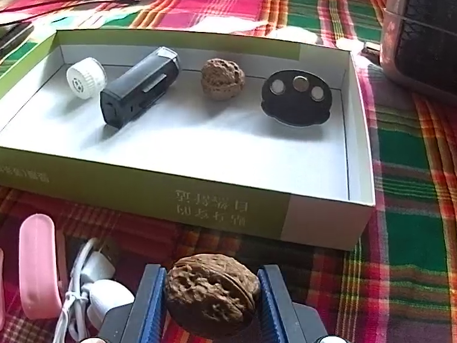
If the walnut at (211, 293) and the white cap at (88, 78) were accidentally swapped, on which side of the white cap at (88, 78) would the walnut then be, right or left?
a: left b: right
a
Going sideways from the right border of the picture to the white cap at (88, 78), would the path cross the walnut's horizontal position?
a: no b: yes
b
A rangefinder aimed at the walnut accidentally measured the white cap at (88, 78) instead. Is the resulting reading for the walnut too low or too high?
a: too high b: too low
a
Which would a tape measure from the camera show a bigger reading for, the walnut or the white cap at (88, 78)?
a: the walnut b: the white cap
b
